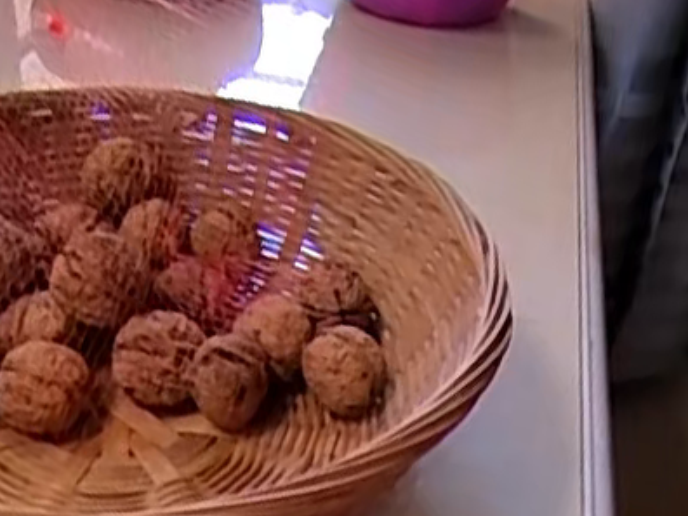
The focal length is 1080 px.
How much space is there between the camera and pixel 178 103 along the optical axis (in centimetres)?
48.8

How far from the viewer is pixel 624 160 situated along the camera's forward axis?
1.15 meters

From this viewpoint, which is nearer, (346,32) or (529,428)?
(529,428)

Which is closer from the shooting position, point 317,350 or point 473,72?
point 317,350

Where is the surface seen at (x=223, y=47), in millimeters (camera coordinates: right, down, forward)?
(-102, -178, 922)

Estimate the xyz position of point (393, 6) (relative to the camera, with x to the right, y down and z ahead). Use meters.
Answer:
(0.045, -0.229, 0.983)

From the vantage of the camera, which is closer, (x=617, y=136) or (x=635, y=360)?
(x=617, y=136)

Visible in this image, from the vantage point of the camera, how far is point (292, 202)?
0.49 m

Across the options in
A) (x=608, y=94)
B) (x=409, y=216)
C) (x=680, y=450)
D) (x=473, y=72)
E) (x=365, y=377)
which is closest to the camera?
(x=365, y=377)

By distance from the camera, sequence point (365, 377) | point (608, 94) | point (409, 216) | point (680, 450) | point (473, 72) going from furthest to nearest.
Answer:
point (680, 450) → point (608, 94) → point (473, 72) → point (409, 216) → point (365, 377)

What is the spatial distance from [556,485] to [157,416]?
154 millimetres

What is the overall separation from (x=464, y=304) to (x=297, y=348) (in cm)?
6.7

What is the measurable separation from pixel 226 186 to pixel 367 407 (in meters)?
0.14

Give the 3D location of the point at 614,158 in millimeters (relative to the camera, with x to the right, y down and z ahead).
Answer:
(286, -105, 1133)

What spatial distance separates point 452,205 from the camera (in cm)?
43.0

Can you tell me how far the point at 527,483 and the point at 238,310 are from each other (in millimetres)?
130

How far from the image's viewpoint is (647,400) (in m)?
1.28

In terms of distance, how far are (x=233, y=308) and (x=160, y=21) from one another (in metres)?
0.54

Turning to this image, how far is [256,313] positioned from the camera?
1.374 ft

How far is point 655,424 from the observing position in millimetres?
1269

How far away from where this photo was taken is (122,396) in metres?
0.41

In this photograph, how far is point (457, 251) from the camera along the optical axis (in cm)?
41.6

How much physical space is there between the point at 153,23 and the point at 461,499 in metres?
0.63
